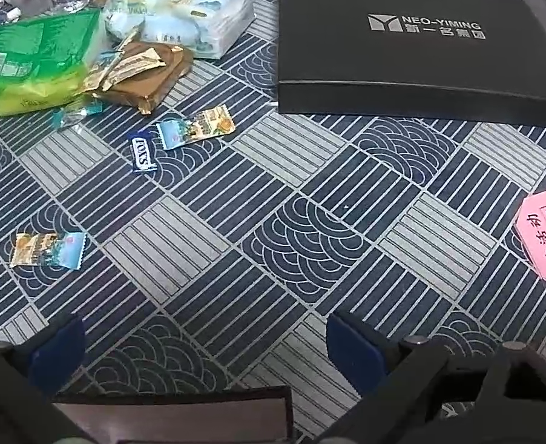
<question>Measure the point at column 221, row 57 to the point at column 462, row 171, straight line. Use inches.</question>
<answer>10.2 inches</answer>
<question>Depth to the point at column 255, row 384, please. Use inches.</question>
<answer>11.0 inches</answer>
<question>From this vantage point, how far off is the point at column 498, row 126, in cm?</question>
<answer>39.4 centimeters</answer>
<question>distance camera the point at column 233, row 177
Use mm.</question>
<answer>366 millimeters</answer>
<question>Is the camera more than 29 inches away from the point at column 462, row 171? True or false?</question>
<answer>False</answer>
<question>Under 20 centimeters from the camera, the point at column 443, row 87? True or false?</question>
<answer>False</answer>
